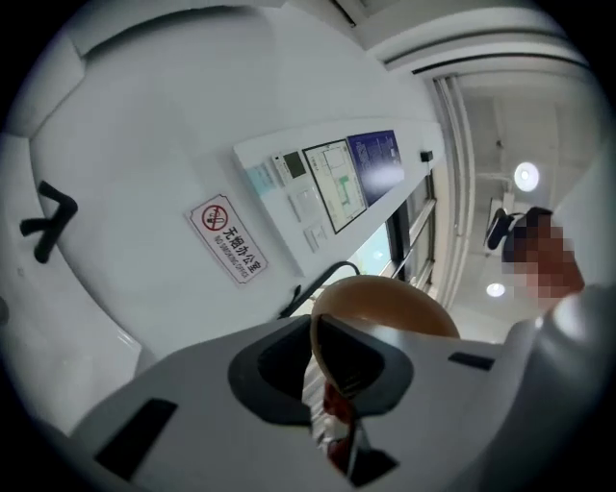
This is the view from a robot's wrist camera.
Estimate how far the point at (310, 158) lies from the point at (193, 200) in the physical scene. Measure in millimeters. 344 millimeters
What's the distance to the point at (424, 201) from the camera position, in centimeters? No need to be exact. 244 centimeters
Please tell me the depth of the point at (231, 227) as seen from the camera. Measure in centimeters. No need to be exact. 36 centimeters
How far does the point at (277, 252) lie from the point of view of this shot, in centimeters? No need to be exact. 45 centimeters
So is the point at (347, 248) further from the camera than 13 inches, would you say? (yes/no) yes
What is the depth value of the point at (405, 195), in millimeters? 826 millimeters
